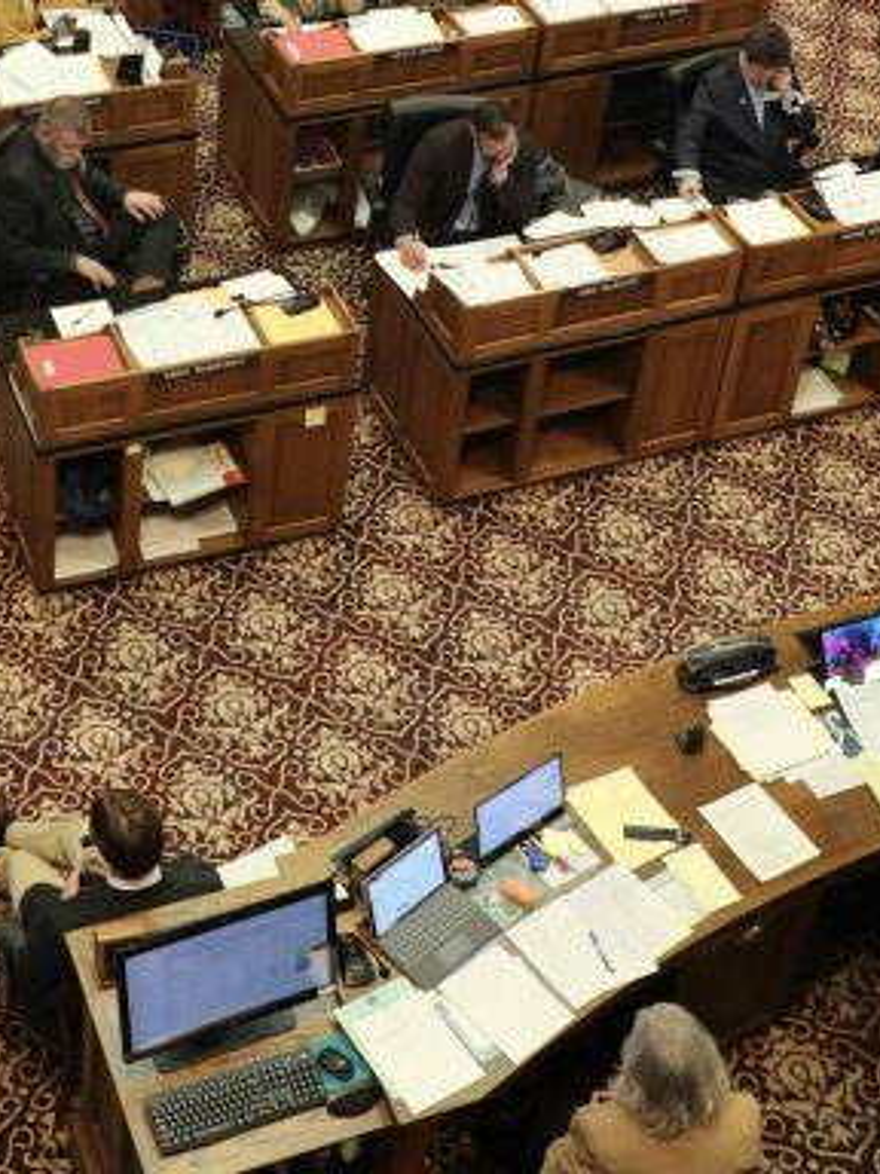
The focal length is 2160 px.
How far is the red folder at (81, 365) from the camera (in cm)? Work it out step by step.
Edge pixels: (25, 367), (123, 356)
True size across the view ≈ 34.7 cm
Size in the image = sqrt((123 - 25)^2 + (367 - 356)^2) = 99 px
Distance from the camera = focal length * true size / size in the image = 2160 * 34.7 / 99 = 757.1 cm
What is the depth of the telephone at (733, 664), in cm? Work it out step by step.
Edge pixels: (675, 671), (779, 653)
True size across the view ≈ 31.7 cm
Size in the image = sqrt((779 - 675)^2 + (671 - 653)^2) = 106 px
Distance from the camera = focal length * true size / size in the image = 2160 * 31.7 / 106 = 646.0 cm
